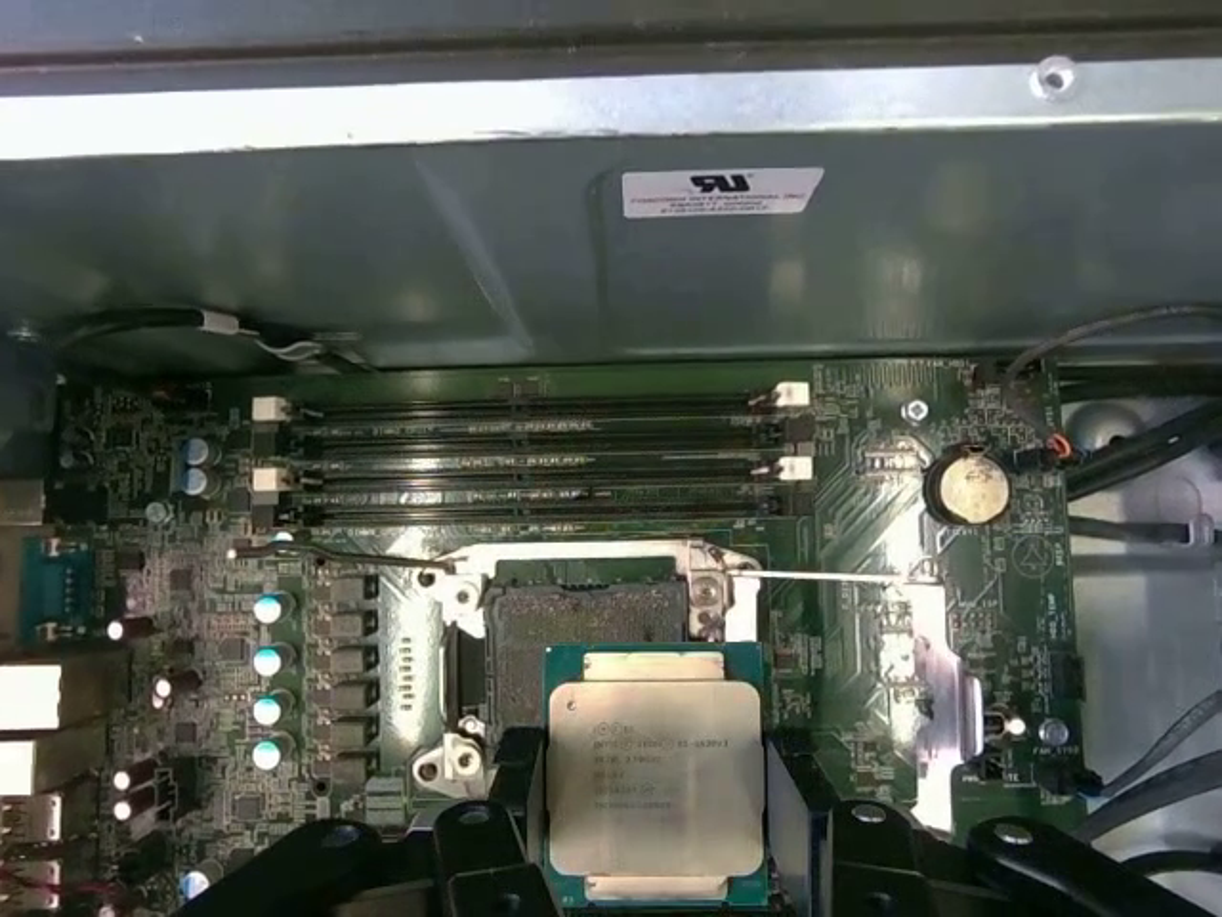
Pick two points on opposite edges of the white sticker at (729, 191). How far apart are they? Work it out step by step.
Real size ≈ 3.0 cm
Edges: (623, 195), (813, 189)
Size in the image = √((813 - 623)² + (195 - 189)²) = 190 px
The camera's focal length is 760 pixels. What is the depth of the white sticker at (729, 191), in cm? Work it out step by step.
Distance from the camera = focal length × real size / size in the image = 760 × 3.0 / 190 = 12.0 cm
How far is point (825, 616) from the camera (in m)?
0.221
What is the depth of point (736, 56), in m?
0.080
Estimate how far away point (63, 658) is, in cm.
20.1
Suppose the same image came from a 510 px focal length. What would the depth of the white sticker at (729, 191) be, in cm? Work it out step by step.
Distance from the camera = focal length × real size / size in the image = 510 × 3.0 / 190 = 8.1 cm
